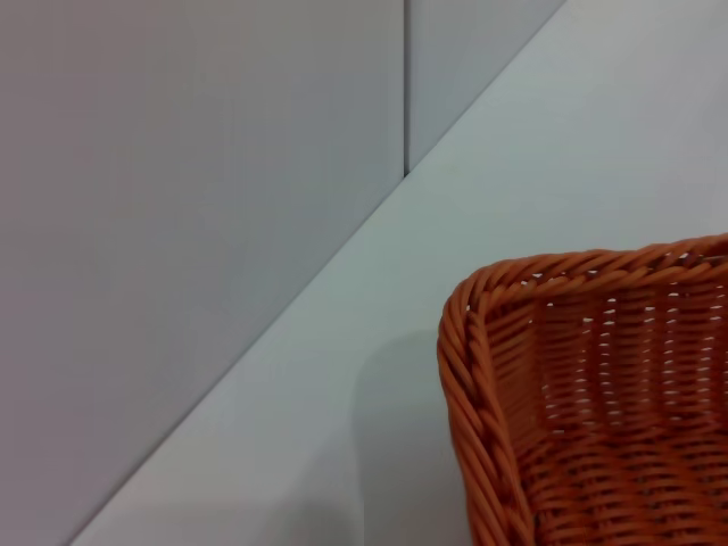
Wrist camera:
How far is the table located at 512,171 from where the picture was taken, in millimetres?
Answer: Approx. 435 mm
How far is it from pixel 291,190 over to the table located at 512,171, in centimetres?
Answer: Approx. 17.4 cm
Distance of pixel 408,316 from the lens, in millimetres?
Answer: Approx. 371 mm
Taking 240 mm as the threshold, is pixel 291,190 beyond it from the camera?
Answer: Yes
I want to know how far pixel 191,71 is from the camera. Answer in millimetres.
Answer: Approx. 230 mm
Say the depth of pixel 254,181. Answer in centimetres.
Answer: Approx. 29.1 cm
